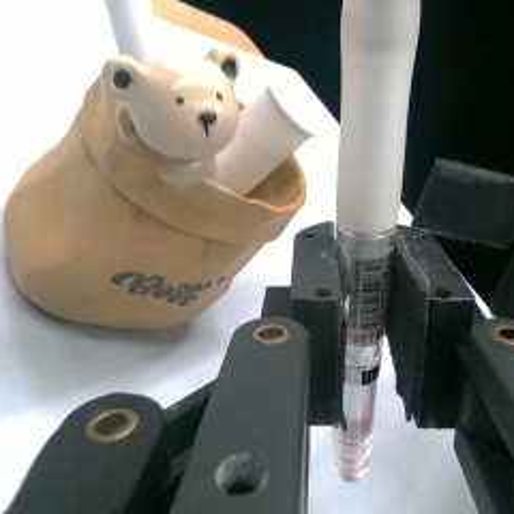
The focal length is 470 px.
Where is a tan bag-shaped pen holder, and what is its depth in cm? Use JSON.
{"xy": [131, 247], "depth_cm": 14.1}
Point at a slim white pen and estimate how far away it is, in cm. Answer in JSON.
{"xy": [380, 22], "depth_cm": 7.7}
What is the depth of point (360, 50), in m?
0.08
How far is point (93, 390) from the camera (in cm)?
15.5
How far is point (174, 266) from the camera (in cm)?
15.0
